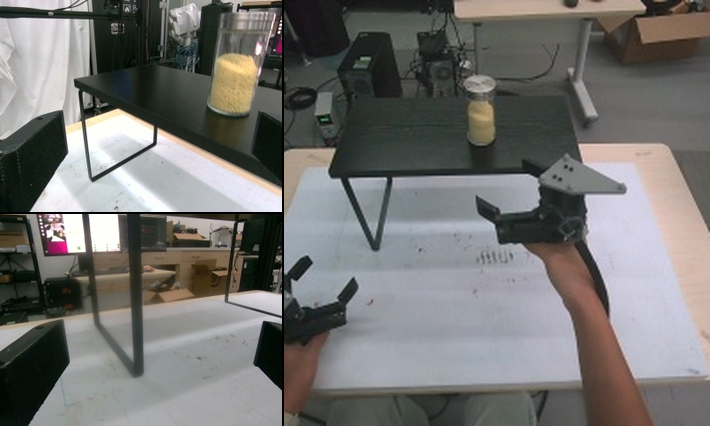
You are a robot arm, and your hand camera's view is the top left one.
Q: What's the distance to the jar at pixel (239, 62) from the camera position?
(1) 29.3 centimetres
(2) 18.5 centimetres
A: 2
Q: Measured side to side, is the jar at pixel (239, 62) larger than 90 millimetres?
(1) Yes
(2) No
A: 2
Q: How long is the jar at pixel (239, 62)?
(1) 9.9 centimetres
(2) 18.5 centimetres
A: 1
